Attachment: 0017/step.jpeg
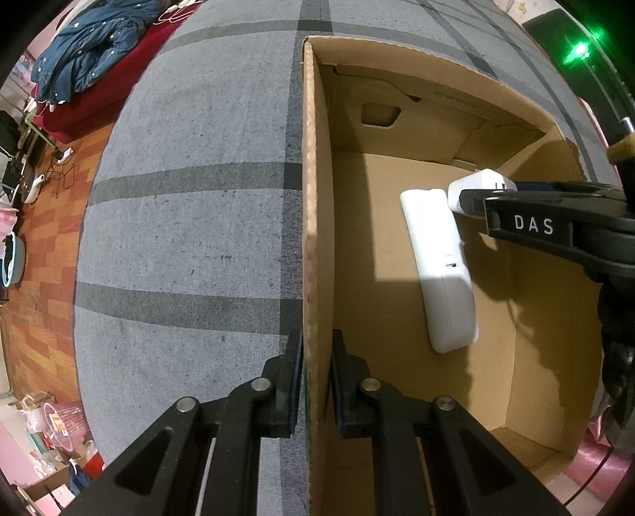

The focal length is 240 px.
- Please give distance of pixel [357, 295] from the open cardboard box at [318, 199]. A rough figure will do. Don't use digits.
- twelve centimetres
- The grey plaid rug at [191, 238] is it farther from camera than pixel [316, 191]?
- yes
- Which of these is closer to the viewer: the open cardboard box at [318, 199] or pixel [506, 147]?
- the open cardboard box at [318, 199]
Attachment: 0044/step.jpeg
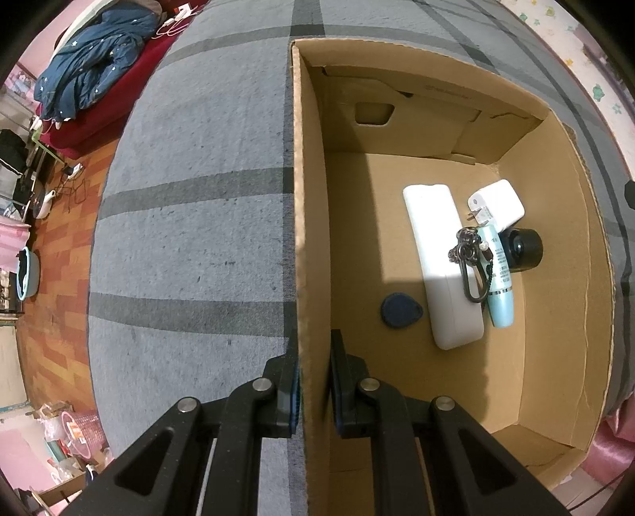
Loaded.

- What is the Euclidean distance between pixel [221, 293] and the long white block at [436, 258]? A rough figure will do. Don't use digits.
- seventeen centimetres
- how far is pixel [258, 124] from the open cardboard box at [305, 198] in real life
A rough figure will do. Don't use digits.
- nineteen centimetres
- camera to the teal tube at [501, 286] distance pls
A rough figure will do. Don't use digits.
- sixteen centimetres
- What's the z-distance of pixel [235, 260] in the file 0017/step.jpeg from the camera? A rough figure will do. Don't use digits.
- eighteen centimetres
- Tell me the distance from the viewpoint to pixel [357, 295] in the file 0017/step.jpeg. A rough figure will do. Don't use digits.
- eighteen centimetres
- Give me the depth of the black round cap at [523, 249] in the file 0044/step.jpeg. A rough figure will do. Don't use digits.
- fifteen centimetres
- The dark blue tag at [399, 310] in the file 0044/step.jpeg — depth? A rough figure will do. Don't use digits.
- seventeen centimetres
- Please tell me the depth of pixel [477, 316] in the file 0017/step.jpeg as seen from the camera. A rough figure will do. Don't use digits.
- eighteen centimetres
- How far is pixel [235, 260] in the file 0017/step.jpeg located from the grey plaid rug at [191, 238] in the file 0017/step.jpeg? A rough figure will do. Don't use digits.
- five centimetres
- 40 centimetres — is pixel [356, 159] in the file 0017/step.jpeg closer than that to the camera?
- yes
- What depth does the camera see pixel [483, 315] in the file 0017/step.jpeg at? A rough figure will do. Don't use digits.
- eighteen centimetres
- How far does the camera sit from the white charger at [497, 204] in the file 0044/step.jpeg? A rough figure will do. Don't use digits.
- sixteen centimetres
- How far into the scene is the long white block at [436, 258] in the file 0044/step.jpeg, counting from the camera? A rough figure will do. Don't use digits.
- seventeen centimetres
